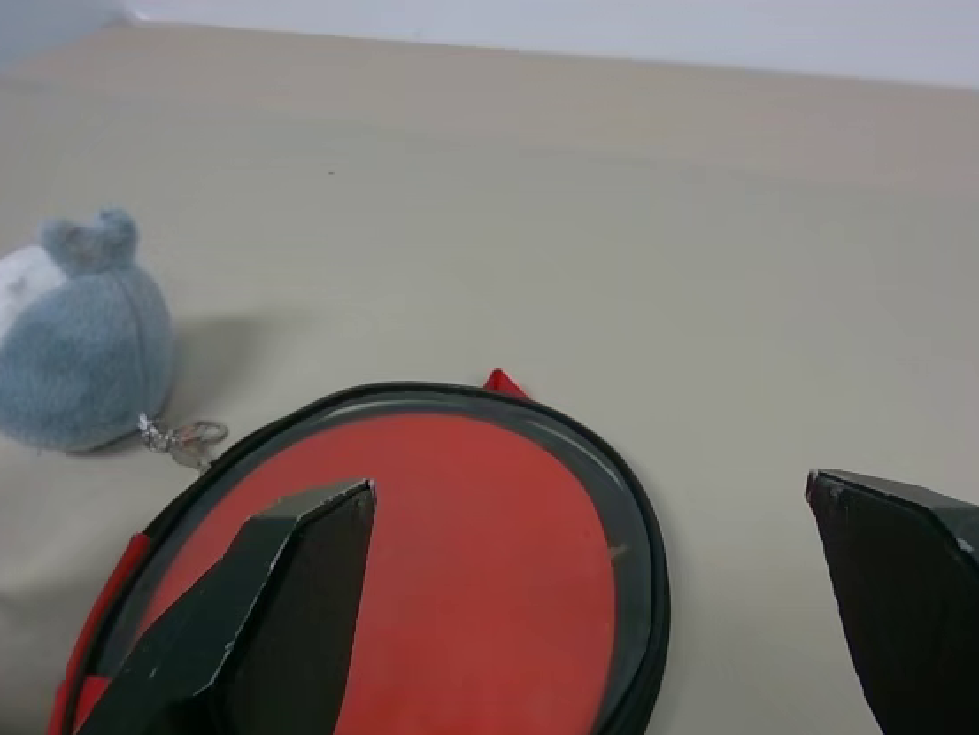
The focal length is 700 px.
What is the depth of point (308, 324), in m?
0.34
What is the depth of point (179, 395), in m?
0.31
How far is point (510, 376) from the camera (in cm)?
30.9
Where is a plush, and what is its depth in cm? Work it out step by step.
Pixel: (64, 328)
Opposite edges: (25, 248), (100, 445)
Span in pixels = sqrt((100 - 25)^2 + (445 - 248)^2) = 211 px
True span ≈ 7.9 cm
Distance = focal length * true span / span in pixels = 700 * 7.9 / 211 = 26.2 cm
